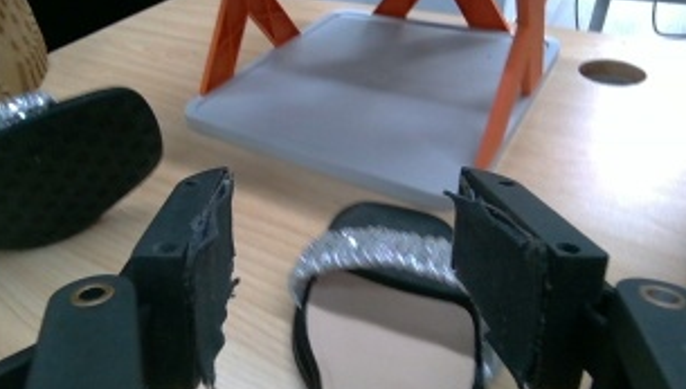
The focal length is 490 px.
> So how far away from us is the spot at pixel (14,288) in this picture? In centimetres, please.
about 26.2 centimetres
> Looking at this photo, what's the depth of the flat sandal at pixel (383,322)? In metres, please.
about 0.222 metres
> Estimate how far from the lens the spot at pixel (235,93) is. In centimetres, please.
about 40.7 centimetres
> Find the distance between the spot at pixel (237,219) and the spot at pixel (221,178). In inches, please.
about 8.1 inches
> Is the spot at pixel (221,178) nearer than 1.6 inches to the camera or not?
no
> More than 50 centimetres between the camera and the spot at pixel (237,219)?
no
